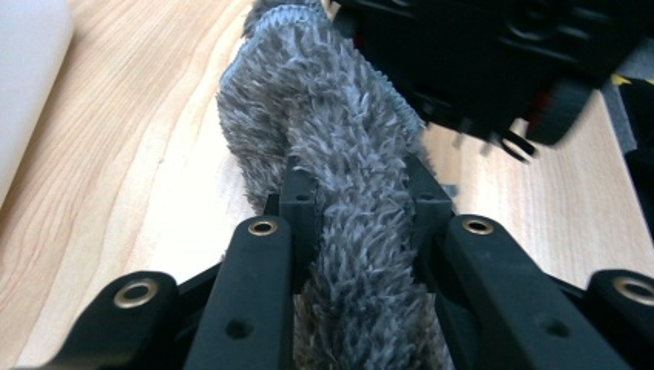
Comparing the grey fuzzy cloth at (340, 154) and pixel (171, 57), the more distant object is pixel (171, 57).
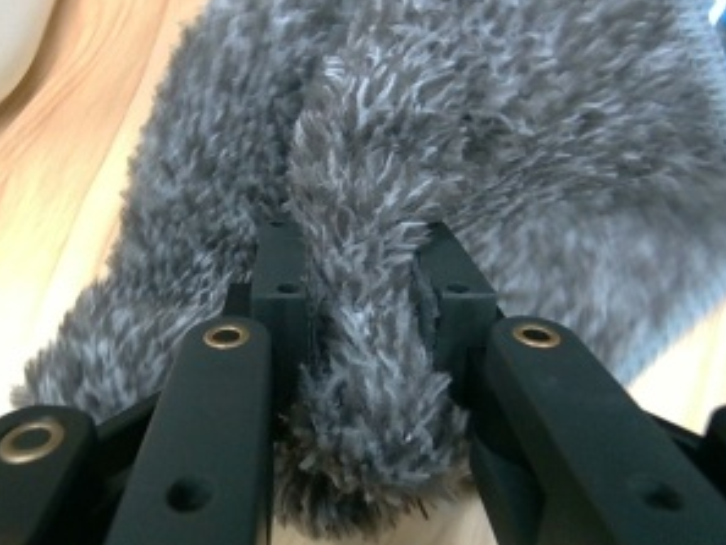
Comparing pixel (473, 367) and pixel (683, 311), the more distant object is pixel (683, 311).
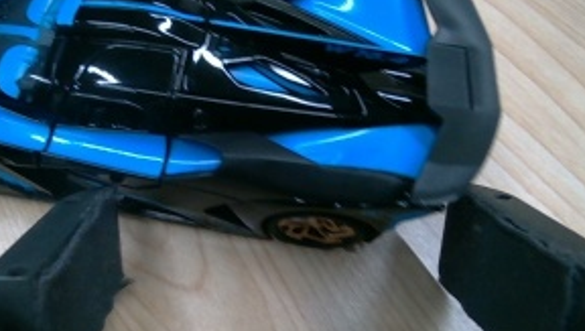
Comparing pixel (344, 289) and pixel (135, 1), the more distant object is pixel (344, 289).
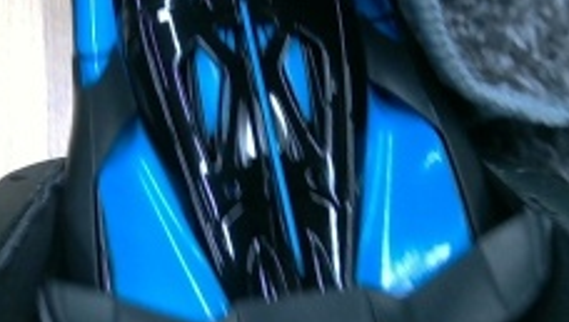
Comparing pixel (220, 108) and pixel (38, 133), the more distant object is pixel (38, 133).
